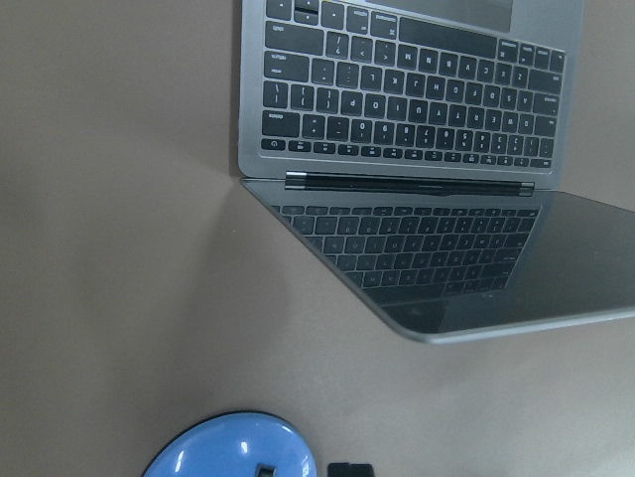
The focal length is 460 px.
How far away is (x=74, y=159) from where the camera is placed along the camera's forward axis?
275mm

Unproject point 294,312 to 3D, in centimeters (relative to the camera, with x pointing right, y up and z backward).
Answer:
(-1.8, -5.4, -35.2)

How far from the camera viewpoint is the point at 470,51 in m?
0.366

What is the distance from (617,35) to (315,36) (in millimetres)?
324

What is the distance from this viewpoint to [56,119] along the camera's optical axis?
268mm

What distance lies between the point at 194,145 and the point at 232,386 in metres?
0.175

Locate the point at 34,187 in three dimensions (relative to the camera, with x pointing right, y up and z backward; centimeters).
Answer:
(-16.6, 3.1, -26.9)

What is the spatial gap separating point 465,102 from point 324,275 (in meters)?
0.179

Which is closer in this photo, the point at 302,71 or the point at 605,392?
the point at 302,71

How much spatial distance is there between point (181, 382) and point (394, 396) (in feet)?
0.611

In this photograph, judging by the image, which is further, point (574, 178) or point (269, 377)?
point (574, 178)

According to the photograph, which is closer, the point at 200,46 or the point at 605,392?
the point at 200,46

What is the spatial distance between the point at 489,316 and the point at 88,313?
0.242 meters

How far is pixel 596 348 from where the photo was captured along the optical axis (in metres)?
0.513

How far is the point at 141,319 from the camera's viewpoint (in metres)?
0.306

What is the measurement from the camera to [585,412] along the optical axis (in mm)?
526

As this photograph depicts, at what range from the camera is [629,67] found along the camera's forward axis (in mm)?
456

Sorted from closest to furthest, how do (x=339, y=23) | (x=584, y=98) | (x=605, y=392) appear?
(x=339, y=23) → (x=584, y=98) → (x=605, y=392)

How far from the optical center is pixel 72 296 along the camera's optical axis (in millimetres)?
287

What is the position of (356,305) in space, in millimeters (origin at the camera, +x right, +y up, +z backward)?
(31, -52, -374)

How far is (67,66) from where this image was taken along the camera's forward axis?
0.265 metres

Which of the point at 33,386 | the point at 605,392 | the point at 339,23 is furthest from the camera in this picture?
the point at 605,392

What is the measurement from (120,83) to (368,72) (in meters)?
0.167
